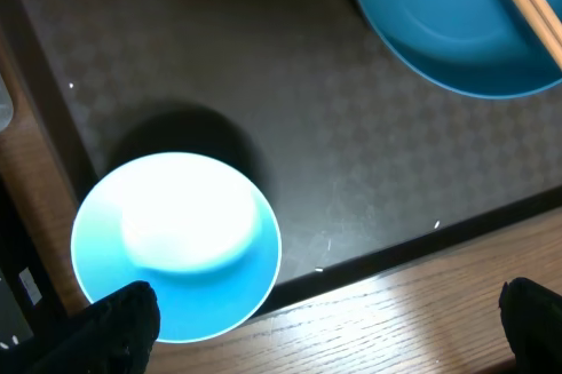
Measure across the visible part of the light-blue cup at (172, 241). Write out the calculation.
Physical size ≈ 11.8 cm
Endpoints: (89, 193), (266, 295)
Size in pixels = √((266 - 89)² + (295 - 193)²) = 204 px
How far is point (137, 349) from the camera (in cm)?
8.9
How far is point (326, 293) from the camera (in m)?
0.28
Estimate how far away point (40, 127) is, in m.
0.23
